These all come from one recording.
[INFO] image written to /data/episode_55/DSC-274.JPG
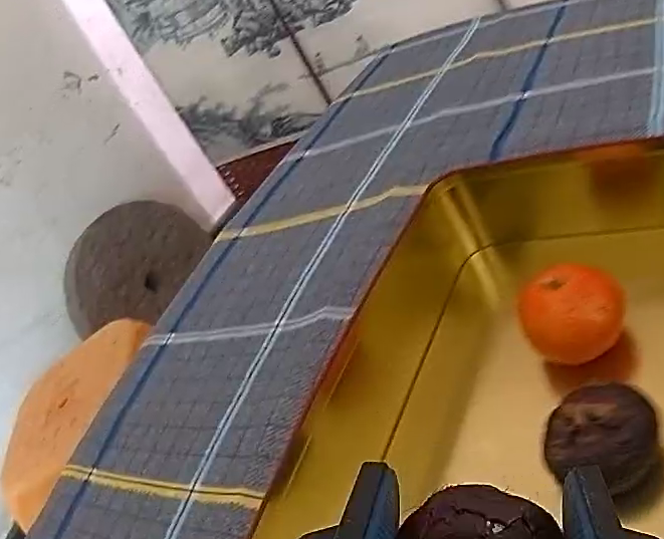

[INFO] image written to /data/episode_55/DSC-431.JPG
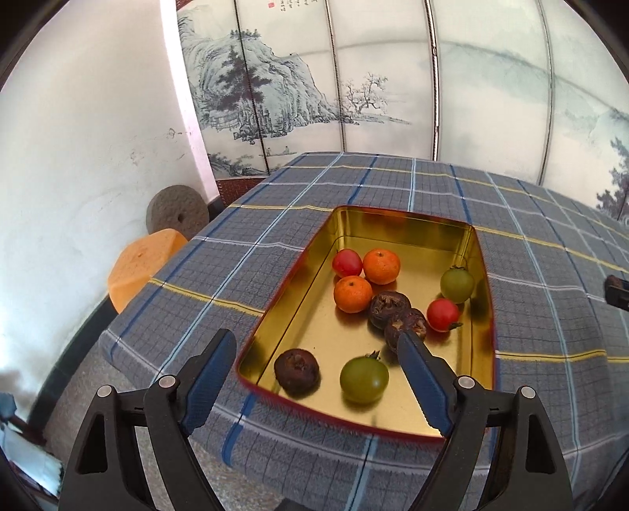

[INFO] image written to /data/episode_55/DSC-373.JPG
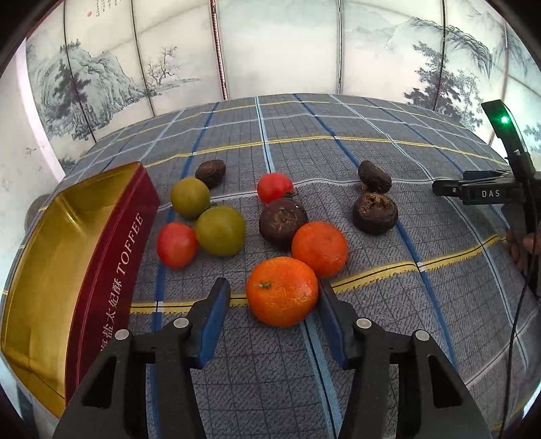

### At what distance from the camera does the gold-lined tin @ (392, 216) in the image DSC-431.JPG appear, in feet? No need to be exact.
1 foot

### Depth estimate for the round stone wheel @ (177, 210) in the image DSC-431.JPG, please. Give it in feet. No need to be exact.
4 feet

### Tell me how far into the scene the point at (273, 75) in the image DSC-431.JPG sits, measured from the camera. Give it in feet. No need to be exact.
3 feet

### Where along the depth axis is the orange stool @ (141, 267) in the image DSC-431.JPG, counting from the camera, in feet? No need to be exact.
2 feet

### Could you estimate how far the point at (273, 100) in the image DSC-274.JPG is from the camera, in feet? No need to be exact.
5 feet

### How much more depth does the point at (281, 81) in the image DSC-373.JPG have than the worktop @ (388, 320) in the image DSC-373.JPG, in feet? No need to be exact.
2 feet

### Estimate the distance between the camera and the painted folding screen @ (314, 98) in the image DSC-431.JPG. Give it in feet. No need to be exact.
3 feet

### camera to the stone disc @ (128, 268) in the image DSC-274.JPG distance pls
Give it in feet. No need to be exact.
5 feet

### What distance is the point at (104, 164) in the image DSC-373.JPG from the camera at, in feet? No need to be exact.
1 foot

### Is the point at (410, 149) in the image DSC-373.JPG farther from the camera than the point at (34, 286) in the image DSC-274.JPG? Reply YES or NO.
NO

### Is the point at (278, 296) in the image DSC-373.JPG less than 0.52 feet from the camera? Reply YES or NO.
YES

